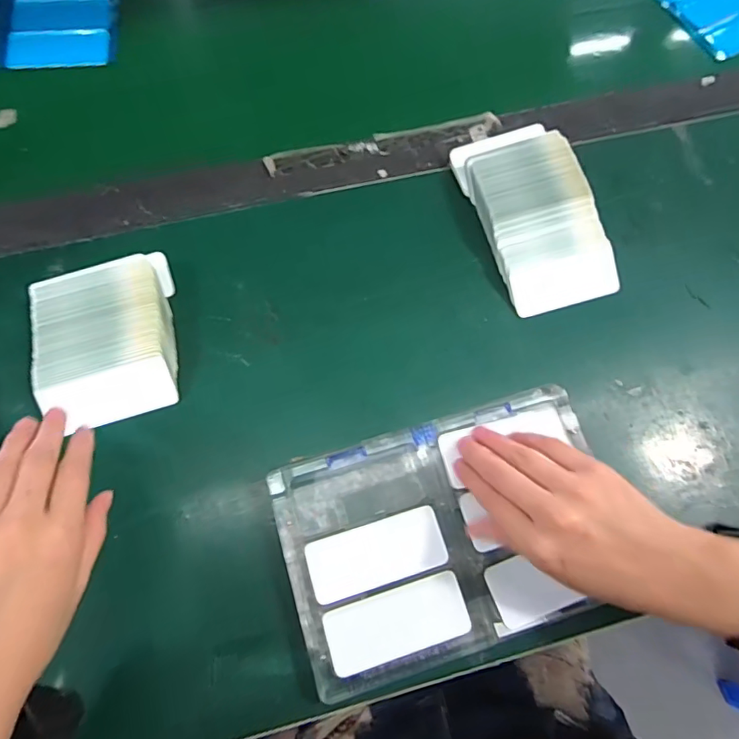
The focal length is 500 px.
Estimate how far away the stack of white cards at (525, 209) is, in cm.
38.4
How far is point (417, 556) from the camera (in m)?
0.306
